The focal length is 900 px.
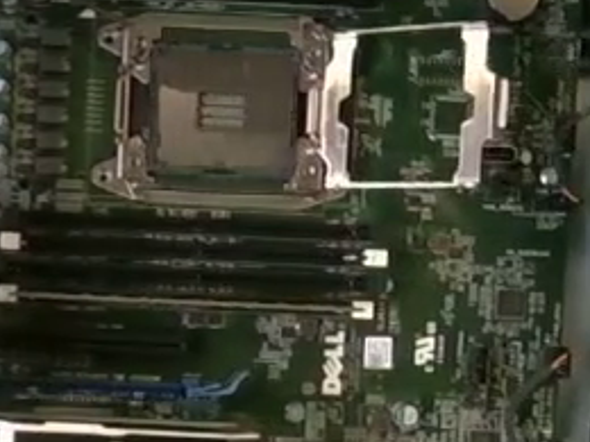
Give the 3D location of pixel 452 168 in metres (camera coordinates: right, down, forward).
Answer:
(0.062, -0.020, 0.382)

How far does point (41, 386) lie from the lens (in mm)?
349

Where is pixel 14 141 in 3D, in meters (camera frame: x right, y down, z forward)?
(-0.113, -0.033, 0.356)

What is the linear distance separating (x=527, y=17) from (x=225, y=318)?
0.17m

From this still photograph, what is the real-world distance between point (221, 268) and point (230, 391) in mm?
50

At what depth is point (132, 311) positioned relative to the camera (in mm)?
358

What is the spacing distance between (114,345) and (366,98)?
14.2 centimetres

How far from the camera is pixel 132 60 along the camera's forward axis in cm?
36.2

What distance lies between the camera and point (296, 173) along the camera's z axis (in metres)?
0.37

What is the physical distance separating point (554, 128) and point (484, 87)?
0.177ft

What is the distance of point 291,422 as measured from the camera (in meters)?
0.36

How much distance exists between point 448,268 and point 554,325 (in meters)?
0.05

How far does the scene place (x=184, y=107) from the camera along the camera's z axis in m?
0.37

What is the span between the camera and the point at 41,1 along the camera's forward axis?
36.3 centimetres

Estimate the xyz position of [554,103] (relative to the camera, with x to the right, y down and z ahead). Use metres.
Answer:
(0.103, -0.046, 0.391)

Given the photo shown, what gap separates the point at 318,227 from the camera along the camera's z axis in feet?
1.21

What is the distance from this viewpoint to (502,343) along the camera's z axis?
0.38 m

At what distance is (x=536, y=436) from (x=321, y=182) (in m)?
0.14
